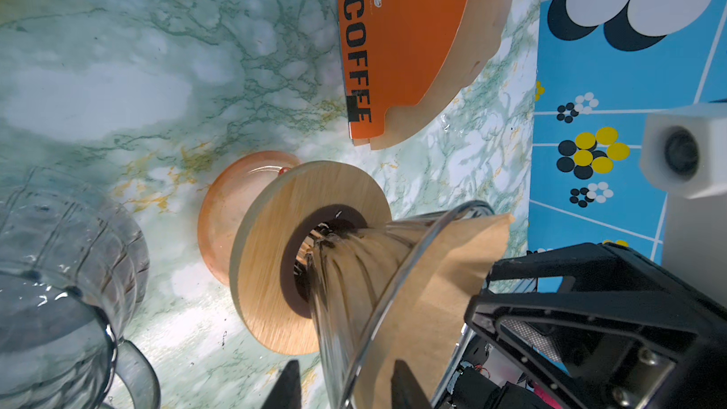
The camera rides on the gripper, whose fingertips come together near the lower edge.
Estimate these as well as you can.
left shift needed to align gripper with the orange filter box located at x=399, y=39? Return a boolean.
false

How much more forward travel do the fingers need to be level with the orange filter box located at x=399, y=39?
0.171 m

